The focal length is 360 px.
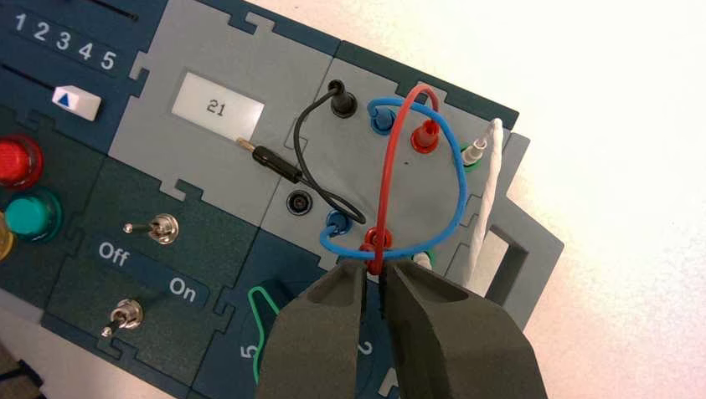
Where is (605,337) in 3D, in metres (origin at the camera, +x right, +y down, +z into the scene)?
(0.186, 0.102, 0.261)

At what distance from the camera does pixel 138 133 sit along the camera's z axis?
200 millimetres

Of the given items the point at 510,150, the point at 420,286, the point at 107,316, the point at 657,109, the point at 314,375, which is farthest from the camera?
the point at 657,109

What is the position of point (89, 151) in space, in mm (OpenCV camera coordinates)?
(-152, -28, 203)

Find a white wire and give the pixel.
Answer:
(493, 176)

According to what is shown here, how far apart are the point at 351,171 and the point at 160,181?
10.8cm

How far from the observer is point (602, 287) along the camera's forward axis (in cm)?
26.0

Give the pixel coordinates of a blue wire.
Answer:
(463,192)

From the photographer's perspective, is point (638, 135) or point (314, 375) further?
point (638, 135)

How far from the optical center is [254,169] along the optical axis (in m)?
0.194

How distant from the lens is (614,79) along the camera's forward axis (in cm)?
25.4

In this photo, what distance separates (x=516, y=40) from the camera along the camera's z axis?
0.850 ft

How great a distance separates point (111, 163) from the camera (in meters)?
0.202

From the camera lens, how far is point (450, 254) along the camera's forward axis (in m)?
0.183

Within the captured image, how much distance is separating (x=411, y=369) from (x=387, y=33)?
23.7cm

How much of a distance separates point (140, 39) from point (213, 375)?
0.194m

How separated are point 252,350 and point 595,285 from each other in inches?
9.60

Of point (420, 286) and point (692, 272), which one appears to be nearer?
point (420, 286)

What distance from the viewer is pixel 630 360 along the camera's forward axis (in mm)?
260

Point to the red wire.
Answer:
[390,166]
